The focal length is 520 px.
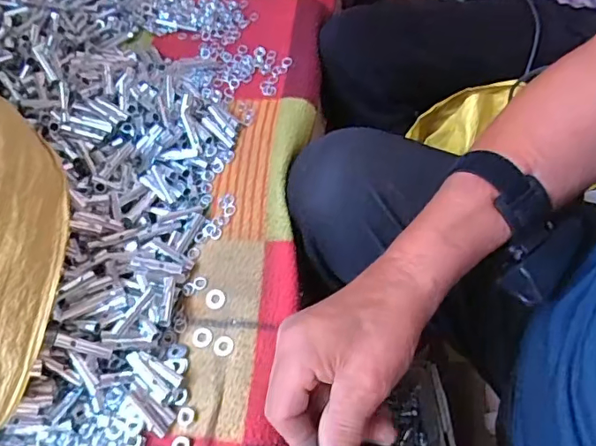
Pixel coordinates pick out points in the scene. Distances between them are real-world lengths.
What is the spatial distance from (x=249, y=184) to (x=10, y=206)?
0.212 meters

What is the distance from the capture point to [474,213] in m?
0.342

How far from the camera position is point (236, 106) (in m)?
0.571

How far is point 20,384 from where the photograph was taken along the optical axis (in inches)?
14.34

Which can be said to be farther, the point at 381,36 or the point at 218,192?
the point at 381,36

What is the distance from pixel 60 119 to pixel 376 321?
38.2cm

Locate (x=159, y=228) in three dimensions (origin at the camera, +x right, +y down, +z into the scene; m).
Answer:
(-0.130, 0.005, 0.491)

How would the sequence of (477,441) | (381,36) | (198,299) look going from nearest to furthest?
(198,299), (381,36), (477,441)

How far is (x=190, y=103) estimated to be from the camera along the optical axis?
1.825 ft

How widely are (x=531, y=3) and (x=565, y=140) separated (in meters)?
0.407

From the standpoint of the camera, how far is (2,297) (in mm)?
364

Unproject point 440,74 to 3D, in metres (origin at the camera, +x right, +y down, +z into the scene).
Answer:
(0.170, -0.178, 0.623)

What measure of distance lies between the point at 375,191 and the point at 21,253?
0.282 meters

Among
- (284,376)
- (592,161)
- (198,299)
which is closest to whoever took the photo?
(284,376)

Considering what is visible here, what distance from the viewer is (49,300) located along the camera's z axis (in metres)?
0.388

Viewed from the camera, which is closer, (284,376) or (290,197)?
(284,376)

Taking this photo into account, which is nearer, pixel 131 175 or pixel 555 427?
pixel 555 427

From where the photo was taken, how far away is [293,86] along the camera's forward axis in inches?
22.79

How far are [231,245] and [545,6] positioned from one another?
0.521 metres

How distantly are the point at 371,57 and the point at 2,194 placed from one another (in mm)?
404

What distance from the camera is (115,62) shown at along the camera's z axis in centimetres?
57.9

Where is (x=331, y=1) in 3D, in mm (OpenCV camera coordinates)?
(42, -277, 651)

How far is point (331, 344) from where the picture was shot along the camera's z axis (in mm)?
316
